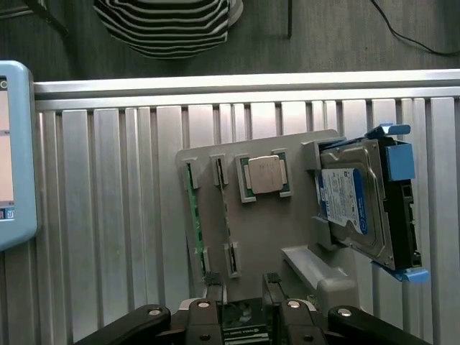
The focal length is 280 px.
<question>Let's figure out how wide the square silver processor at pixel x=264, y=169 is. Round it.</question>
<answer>5 centimeters</answer>
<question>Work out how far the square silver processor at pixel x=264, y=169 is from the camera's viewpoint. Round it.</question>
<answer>34 centimeters</answer>
